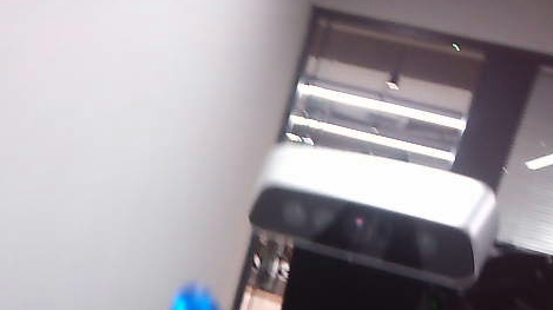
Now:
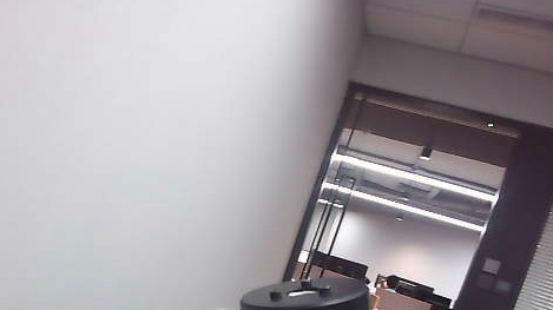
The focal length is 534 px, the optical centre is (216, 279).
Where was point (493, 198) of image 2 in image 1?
[461, 124]
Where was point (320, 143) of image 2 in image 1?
[286, 74]
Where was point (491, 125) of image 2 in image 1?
[456, 47]
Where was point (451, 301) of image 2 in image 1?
hidden
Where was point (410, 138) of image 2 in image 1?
[377, 65]
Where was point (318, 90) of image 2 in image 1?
[281, 18]
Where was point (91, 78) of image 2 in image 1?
[36, 16]
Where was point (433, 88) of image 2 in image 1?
[398, 11]
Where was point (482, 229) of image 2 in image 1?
[452, 156]
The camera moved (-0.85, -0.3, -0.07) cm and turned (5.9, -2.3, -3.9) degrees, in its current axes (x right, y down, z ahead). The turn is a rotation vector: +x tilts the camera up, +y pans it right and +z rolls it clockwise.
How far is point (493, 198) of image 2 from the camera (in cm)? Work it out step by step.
Same point in image 1: (461, 124)
Lens distortion: small
Without the rotation = (461, 124) rotated by (-5.9, 2.3, 3.9) degrees = (490, 197)
Parallax in x = 490 - 493 = -3 px, too small to triangulate
Depth by eye ≈ 164.4 cm
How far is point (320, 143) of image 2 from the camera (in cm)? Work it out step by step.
Same point in image 1: (286, 74)
Lens distortion: small
Without the rotation = (286, 74) rotated by (-5.9, 2.3, 3.9) degrees = (317, 140)
Parallax in x = 317 - 320 = -3 px, too small to triangulate
Depth by eye ≈ 139.1 cm
